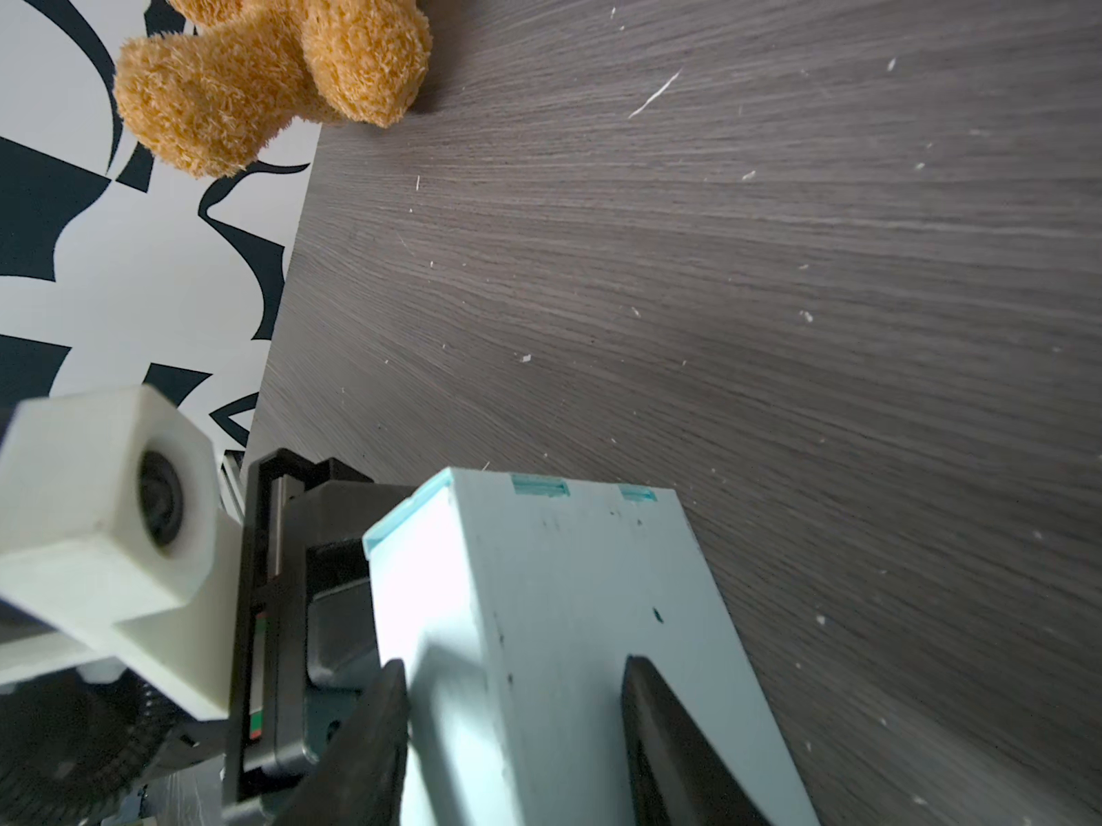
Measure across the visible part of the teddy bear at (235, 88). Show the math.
Actual size ≈ 17.6 cm
Opposite edges: (114, 88), (418, 88)
Size in the image = 418 - 114 = 304 px
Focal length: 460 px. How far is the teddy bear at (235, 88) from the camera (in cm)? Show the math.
Depth = focal length × actual size / size in the image = 460 × 17.6 / 304 = 26.6 cm
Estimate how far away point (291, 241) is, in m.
0.57
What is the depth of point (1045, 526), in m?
0.10
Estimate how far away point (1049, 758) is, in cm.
9.9
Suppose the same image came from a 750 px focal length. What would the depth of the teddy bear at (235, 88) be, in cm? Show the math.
Depth = focal length × actual size / size in the image = 750 × 17.6 / 304 = 43.4 cm
